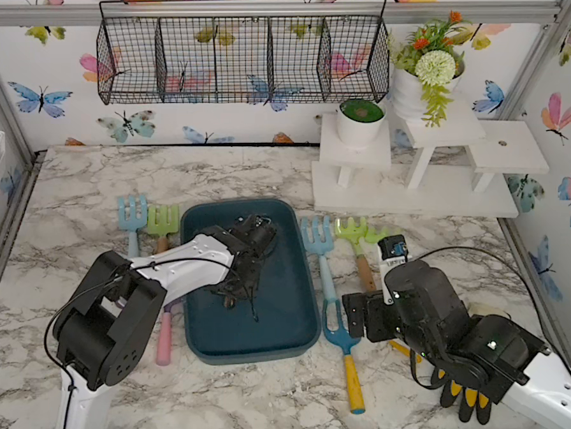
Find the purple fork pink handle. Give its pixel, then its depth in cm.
(163, 338), 91.2 cm
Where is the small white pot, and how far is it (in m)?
(359, 122), 0.963 m
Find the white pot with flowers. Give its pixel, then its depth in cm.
(428, 59), 83.6 cm
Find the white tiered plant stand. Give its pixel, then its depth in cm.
(452, 165), 122.1 cm
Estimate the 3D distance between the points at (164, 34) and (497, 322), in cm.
77.1
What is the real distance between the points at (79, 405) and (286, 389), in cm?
41.9
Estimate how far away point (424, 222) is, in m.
1.101
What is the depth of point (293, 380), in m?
0.879
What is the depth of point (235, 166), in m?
1.211
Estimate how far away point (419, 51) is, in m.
0.881
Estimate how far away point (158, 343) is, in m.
0.913
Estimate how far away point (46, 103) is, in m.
1.157
